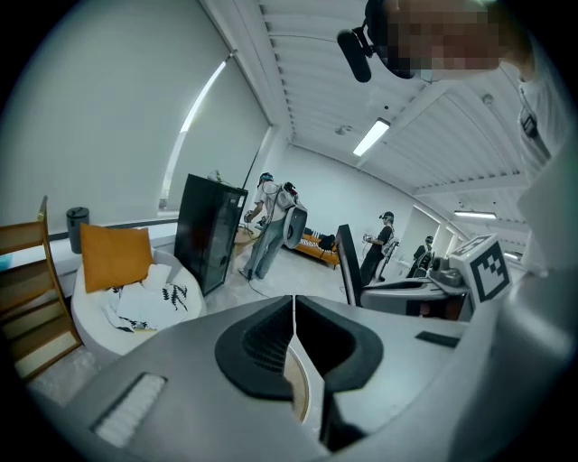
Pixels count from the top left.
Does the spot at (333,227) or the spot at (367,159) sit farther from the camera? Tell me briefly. the spot at (333,227)
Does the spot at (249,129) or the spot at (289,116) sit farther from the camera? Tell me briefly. the spot at (289,116)
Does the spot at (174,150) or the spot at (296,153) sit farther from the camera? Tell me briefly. the spot at (296,153)
